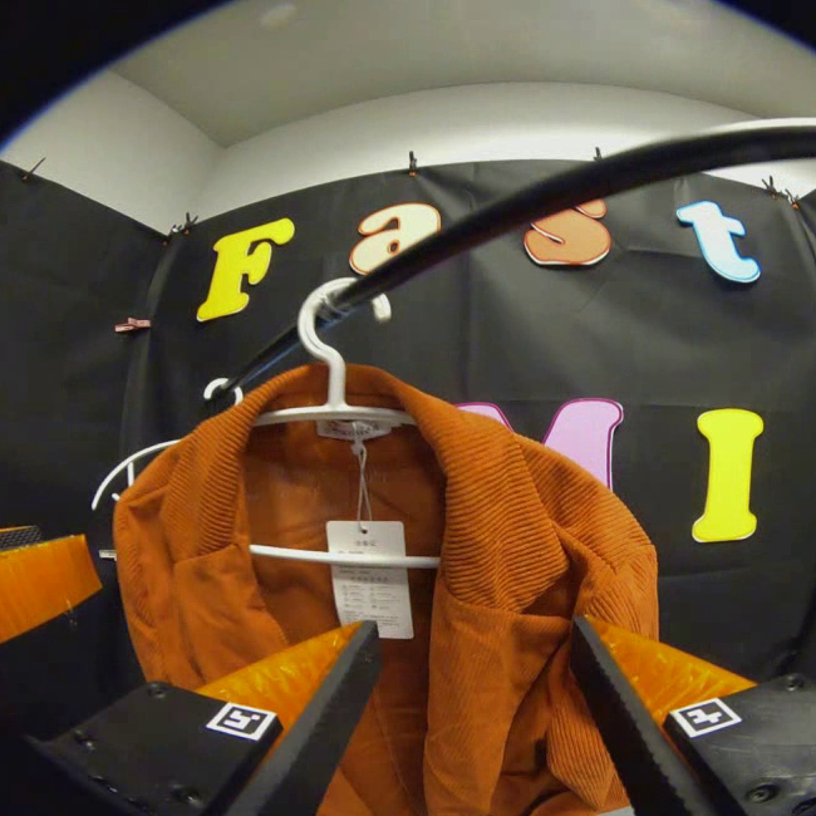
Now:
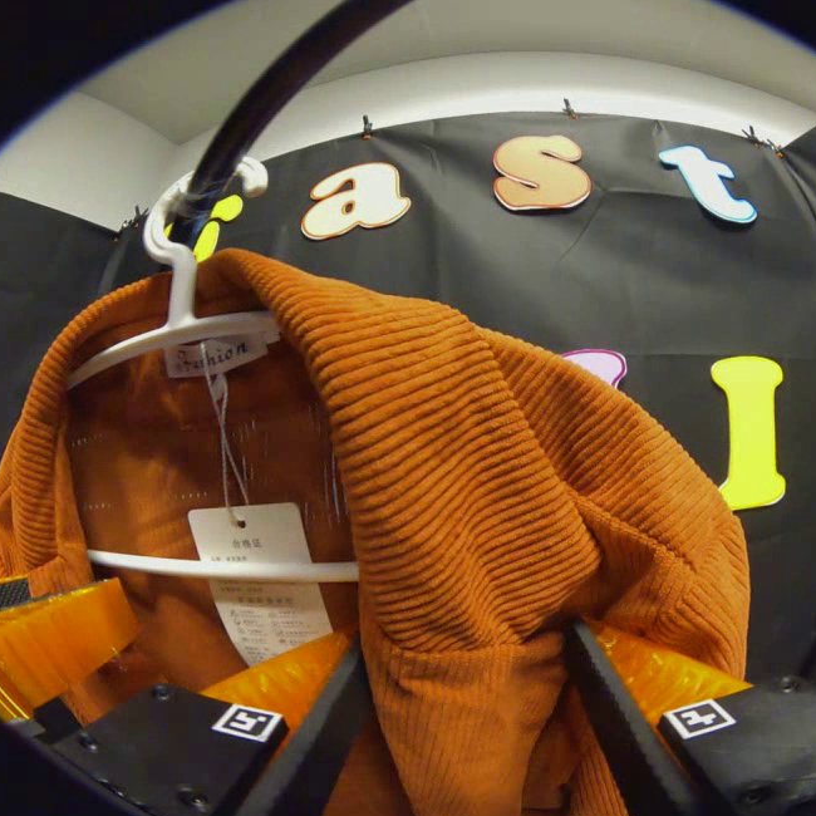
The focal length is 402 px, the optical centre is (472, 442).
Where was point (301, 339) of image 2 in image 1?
[435, 442]
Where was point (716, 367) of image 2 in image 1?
[702, 418]
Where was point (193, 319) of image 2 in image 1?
[347, 406]
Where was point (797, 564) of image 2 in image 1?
[764, 593]
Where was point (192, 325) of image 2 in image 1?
[347, 410]
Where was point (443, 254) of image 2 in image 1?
[475, 301]
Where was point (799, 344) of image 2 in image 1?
[783, 398]
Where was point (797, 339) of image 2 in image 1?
[782, 394]
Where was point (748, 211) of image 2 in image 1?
[752, 270]
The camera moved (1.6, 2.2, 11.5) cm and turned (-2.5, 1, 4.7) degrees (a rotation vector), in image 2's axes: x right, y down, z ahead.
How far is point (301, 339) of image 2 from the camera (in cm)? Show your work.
Same point in image 1: (435, 442)
Lens distortion: too large to triangulate
Depth by eye ≈ 8.5 cm
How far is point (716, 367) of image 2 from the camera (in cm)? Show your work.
Same point in image 1: (702, 418)
Lens distortion: too large to triangulate
Depth by eye ≈ 57.8 cm
